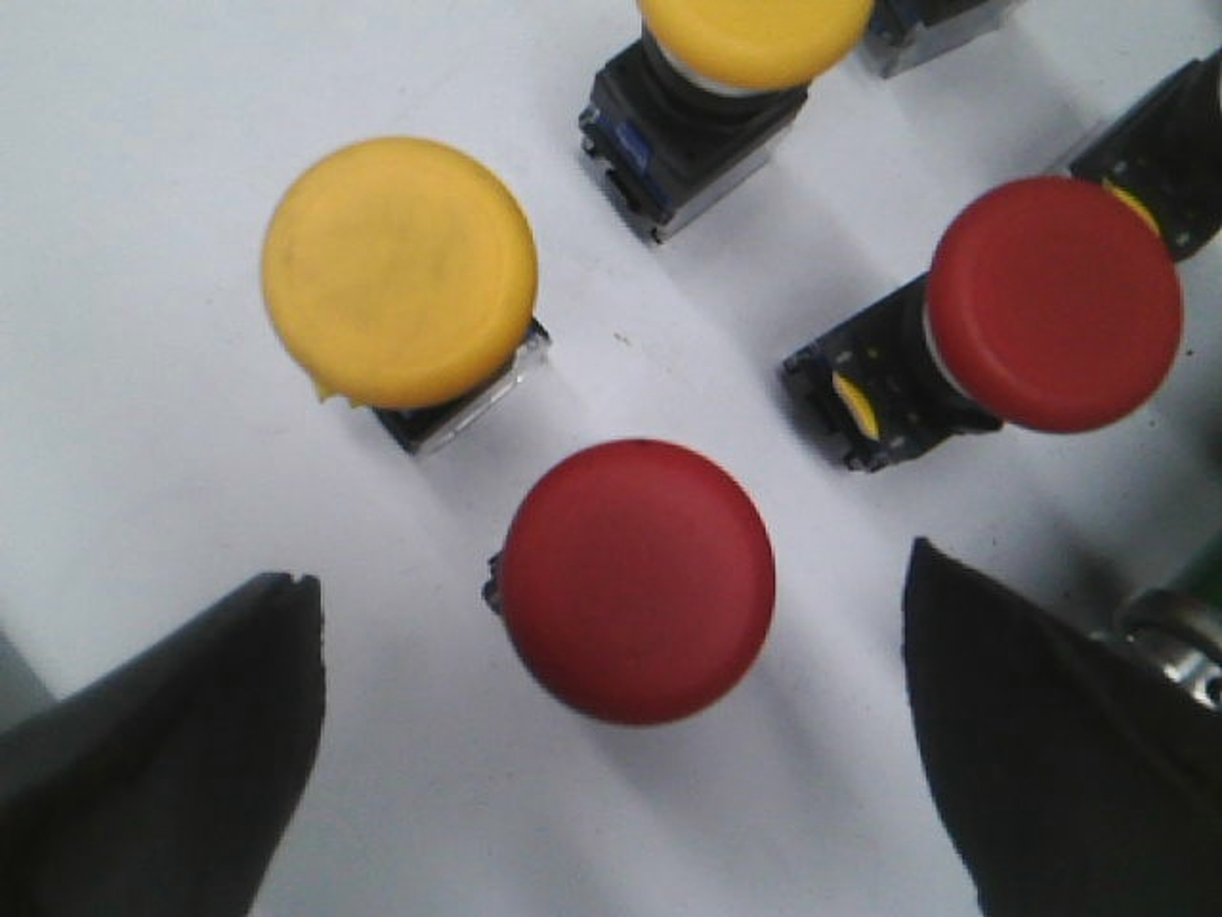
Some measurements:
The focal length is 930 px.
Seen from the camera, the yellow button at (x=401, y=266) lies at a depth of 5.1 inches.
A grasp on the red button at (x=638, y=581) requires a jaw opening of about 1.5 inches.
Side to side, the width of the yellow button at (x=401, y=266) is about 1.4 inches.
